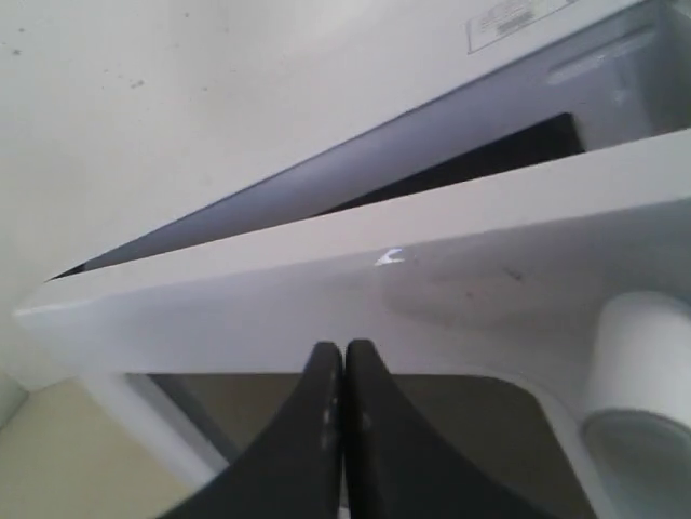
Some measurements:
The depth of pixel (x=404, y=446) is 7.6 centimeters.
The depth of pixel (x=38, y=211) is 72.7 centimeters.
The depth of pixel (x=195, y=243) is 30.2 centimeters.
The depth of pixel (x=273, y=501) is 6.2 centimeters.
